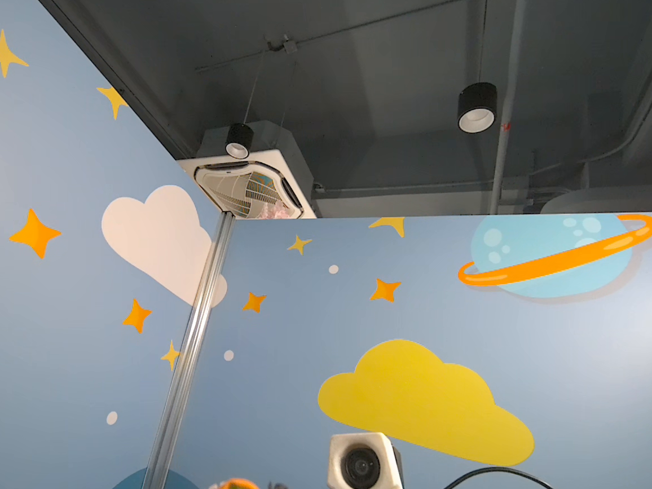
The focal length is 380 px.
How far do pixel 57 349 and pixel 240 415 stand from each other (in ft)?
1.248

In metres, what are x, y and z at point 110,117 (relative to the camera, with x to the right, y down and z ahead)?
(-0.381, -0.208, 0.634)

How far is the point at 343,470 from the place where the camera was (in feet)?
0.695

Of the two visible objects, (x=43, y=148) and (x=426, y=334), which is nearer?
(x=43, y=148)

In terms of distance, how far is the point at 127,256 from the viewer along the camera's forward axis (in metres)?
0.670

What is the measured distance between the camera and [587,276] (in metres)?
0.705

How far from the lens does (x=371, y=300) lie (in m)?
0.779

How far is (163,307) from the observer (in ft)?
2.496

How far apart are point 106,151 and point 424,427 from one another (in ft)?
2.343

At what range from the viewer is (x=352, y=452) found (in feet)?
0.715

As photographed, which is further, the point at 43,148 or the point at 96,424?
the point at 96,424

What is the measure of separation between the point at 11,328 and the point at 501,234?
82.8 centimetres

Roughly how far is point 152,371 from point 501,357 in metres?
0.661

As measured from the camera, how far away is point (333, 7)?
204.8 centimetres

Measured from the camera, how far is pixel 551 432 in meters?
0.627

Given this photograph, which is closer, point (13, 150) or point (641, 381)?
point (13, 150)

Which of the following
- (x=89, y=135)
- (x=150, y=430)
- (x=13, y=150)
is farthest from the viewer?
(x=150, y=430)

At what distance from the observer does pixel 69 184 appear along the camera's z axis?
1.838ft

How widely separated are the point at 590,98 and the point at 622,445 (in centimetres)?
215.4

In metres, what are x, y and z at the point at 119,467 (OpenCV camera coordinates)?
(-0.402, 0.408, 0.646)

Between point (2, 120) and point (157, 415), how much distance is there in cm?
58.5

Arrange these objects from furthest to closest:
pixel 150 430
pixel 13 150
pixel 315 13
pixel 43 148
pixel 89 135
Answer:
pixel 315 13 > pixel 150 430 > pixel 89 135 > pixel 43 148 > pixel 13 150

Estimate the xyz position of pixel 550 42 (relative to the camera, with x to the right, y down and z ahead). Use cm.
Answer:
(99.2, -84.6, 206.7)
